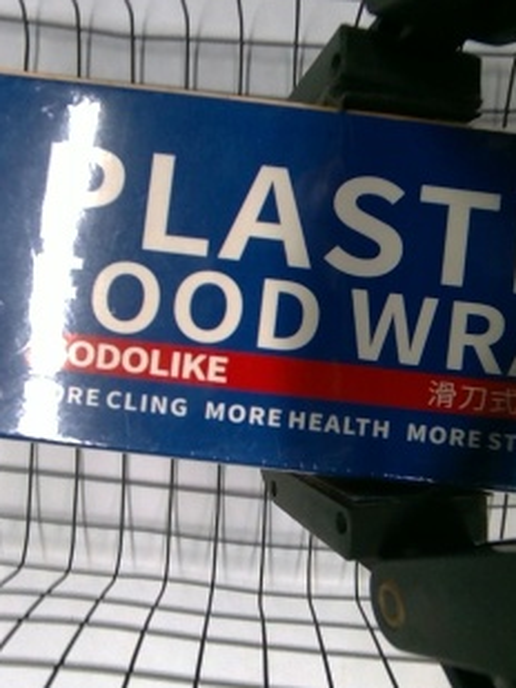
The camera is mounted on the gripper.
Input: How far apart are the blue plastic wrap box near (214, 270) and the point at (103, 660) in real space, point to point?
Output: 5.2 inches
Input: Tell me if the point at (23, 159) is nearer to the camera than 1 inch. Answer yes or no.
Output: no
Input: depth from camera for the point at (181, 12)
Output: 4.7 inches
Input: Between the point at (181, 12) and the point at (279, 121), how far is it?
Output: 3.0 inches
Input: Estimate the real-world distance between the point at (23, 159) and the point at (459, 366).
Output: 2.6 inches
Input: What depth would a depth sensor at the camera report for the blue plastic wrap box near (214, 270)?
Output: 2.6 inches
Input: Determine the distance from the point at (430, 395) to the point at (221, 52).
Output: 3.9 inches
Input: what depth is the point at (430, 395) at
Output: 2.7 inches
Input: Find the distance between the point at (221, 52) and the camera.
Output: 4.7 inches
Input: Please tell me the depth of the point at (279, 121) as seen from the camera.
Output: 2.6 inches
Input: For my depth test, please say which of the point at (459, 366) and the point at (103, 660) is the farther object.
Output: the point at (103, 660)
